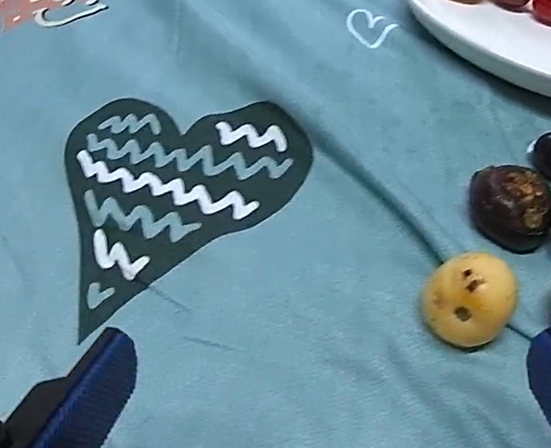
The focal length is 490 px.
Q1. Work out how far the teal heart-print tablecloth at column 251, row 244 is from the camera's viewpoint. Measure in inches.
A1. 8.9 in

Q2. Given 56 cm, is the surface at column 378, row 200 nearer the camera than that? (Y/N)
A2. Y

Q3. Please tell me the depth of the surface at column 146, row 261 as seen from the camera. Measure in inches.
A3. 8.8 in

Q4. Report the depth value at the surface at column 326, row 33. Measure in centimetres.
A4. 33.9 cm

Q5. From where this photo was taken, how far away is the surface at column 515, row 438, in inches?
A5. 6.2 in

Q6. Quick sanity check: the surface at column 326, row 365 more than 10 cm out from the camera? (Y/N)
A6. Y

